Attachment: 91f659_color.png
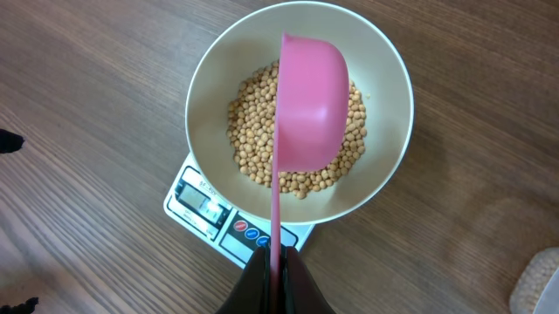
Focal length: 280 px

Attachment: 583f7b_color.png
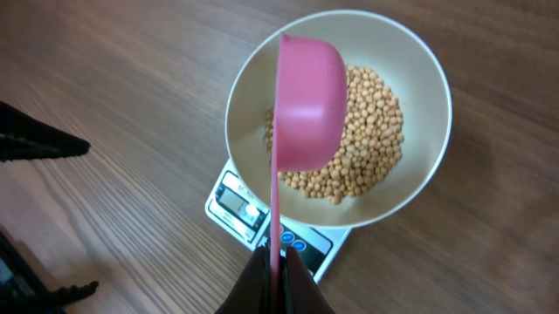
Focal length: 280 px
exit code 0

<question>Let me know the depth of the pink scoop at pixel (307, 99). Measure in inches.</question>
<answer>~4 inches</answer>
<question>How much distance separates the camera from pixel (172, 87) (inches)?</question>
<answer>~15 inches</answer>
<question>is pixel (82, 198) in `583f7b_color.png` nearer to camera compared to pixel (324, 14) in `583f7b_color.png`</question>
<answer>no</answer>
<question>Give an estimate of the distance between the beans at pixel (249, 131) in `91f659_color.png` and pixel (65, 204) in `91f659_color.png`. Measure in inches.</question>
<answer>~11 inches</answer>
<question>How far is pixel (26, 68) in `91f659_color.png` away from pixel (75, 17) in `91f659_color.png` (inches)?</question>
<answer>~4 inches</answer>
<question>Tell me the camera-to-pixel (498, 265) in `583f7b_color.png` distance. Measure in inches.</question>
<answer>~10 inches</answer>
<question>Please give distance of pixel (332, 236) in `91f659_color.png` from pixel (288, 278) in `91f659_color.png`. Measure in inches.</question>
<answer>~9 inches</answer>
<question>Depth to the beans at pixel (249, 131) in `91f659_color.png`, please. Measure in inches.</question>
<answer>~10 inches</answer>
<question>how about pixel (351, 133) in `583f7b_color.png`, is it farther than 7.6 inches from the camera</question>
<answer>yes</answer>
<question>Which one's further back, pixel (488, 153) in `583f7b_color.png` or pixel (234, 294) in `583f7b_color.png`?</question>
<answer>pixel (488, 153) in `583f7b_color.png`</answer>
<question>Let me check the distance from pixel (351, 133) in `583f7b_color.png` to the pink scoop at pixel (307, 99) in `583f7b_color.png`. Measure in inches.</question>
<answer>~6 inches</answer>
